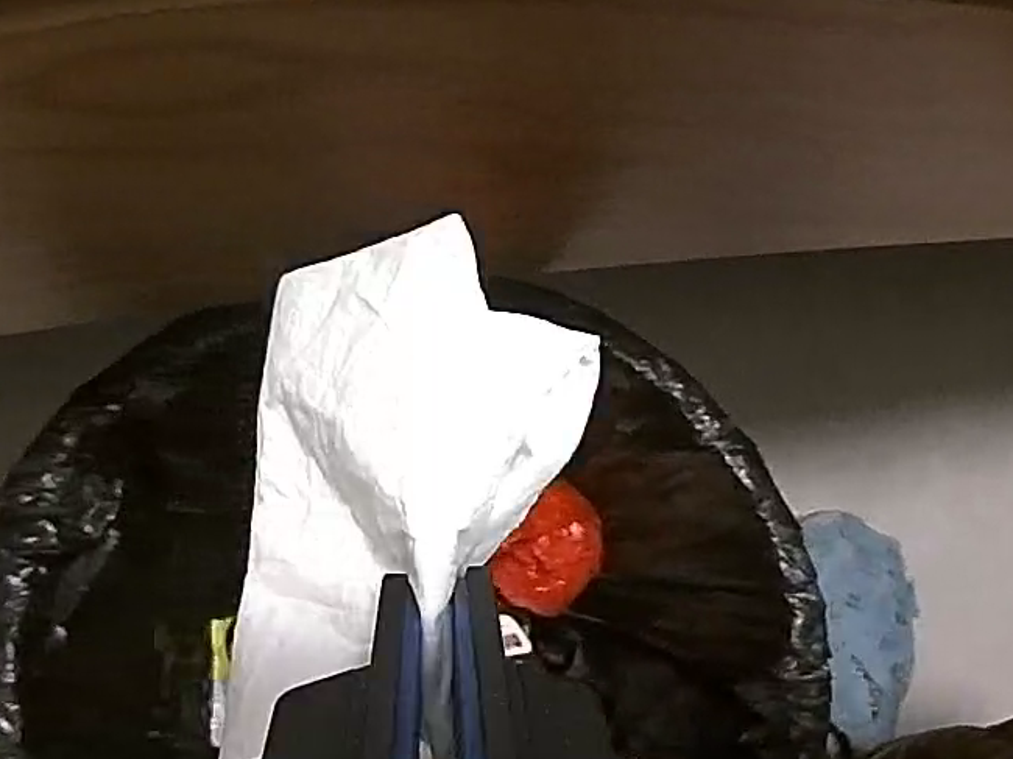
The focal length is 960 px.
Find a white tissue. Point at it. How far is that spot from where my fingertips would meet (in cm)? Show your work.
Where the fingertips would meet: at (428, 631), depth ≈ 13.1 cm
White tissue: at (416, 416), depth ≈ 12.8 cm
Ahead = object depth - fingertip depth = 12.8 - 13.1 = -0.3 cm
Right of the fingertips ≈ -0.1 cm
Down from the fingertips ≈ -3.0 cm
Straight-line distance = sqrt(ahead^2 + right^2 + down^2) = sqrt((-0.3)^2 + (-0.1)^2 + (-3.0)^2) = 3.0 cm
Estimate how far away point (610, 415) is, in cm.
34.9
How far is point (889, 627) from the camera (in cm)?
53.2
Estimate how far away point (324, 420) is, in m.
0.131
